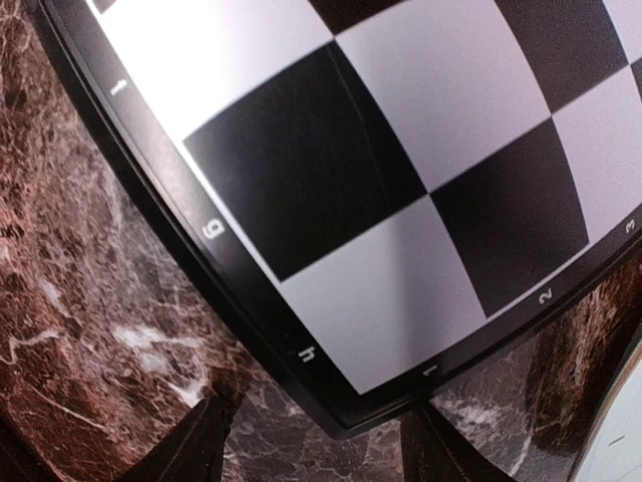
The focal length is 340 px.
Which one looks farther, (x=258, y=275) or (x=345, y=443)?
(x=345, y=443)

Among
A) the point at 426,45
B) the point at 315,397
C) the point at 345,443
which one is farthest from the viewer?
the point at 345,443

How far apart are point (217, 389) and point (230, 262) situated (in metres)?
0.050

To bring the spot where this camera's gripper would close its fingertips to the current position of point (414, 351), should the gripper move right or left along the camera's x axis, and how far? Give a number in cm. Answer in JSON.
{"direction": "right", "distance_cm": 2.2}

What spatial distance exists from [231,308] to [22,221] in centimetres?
7.2

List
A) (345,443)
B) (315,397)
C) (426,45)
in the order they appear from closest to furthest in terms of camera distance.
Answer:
1. (426,45)
2. (315,397)
3. (345,443)

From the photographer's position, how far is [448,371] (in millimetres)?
71

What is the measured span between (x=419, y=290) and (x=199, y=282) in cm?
4.2

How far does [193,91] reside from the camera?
2.06 inches

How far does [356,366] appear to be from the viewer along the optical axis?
0.069 metres

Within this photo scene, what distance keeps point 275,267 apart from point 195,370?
49 millimetres

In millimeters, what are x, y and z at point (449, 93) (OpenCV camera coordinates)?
(24, -26, 53)

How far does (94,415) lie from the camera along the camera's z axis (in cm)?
9.7

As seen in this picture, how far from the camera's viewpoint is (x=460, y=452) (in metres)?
0.062

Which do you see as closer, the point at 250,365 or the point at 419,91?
the point at 419,91

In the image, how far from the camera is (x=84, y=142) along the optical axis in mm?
70

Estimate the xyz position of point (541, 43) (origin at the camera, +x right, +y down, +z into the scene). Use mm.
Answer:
(45, -38, 49)

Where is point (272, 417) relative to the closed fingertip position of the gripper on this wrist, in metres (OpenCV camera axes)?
(-0.012, 0.001, 0.001)

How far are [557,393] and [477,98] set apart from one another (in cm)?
11.1

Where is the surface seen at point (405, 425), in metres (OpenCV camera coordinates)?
(0.027, 0.052, 0.086)

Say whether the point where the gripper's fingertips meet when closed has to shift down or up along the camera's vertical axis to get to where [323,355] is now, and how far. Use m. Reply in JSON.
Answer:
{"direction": "up", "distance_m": 0.028}

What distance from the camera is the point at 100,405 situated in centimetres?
9.5

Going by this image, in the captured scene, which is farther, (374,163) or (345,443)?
(345,443)

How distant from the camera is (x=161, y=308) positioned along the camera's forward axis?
0.083m

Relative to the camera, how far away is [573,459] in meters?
0.113

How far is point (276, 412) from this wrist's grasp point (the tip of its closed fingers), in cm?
1.1
